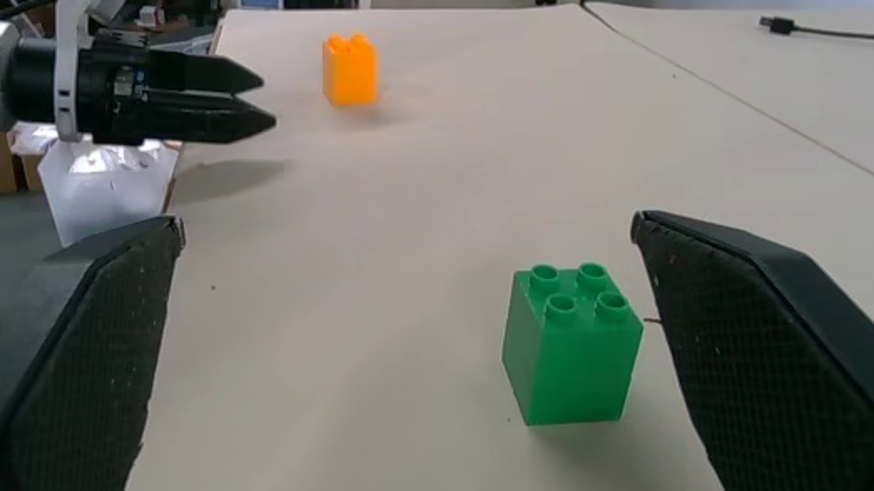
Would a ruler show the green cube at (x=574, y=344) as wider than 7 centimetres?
nope

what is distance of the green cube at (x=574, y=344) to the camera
~19.5 centimetres

